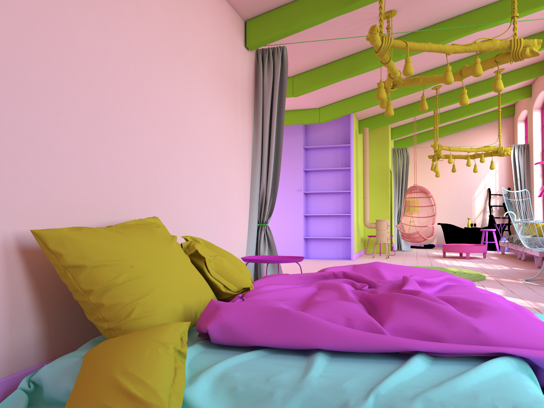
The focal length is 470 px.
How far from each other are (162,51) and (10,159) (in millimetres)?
1618

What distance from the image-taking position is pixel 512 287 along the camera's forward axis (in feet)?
18.5

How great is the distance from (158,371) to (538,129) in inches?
480

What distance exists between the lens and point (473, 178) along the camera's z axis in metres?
13.9

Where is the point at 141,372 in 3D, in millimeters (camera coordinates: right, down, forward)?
(-446, 559, 1613)

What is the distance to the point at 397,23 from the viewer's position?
606 cm

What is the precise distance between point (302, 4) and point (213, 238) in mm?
2590

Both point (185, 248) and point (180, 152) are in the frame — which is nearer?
point (185, 248)

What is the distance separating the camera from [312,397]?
5.50ft

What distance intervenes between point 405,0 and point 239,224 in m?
3.29

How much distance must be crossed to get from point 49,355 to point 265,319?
1.13 meters

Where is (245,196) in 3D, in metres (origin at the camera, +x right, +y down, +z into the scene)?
(-0.29, -0.13, 5.01)

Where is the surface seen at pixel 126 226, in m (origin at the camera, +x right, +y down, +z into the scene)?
(-0.78, 0.09, 2.53)

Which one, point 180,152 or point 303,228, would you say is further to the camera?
point 303,228

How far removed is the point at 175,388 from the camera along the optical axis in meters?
1.67

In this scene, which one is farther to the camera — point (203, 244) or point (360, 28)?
point (360, 28)

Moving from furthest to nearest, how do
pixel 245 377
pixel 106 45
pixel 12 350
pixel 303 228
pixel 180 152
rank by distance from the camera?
pixel 303 228 > pixel 180 152 > pixel 106 45 > pixel 12 350 > pixel 245 377

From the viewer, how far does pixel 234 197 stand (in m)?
4.71

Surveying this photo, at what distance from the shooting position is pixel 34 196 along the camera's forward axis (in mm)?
2235

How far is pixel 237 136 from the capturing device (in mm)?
4805

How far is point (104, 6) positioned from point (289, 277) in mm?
1983

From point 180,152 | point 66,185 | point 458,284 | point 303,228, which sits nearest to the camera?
point 66,185

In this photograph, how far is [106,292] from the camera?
2.07m
